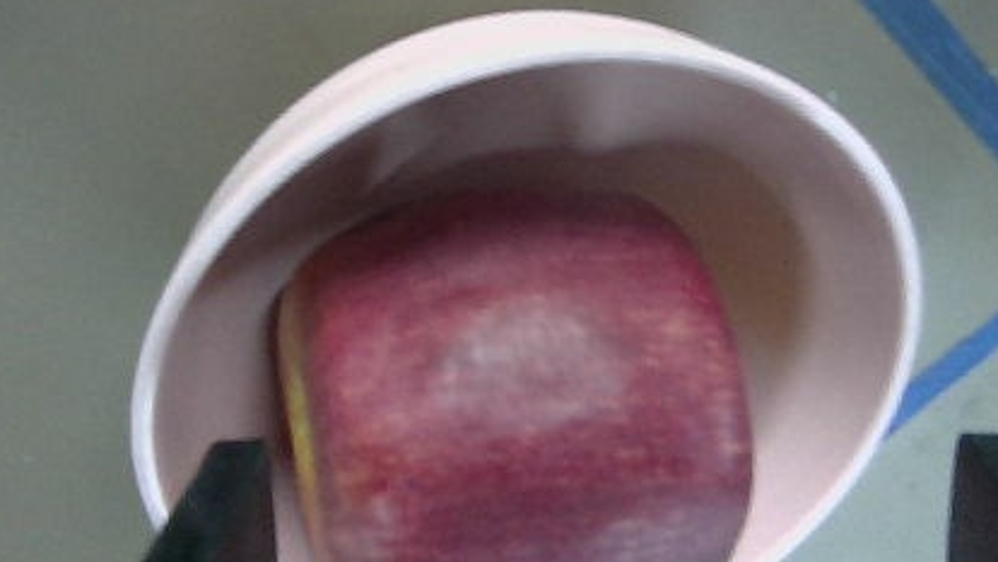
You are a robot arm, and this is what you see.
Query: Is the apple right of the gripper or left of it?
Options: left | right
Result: left
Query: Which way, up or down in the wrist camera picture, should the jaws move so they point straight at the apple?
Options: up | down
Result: up
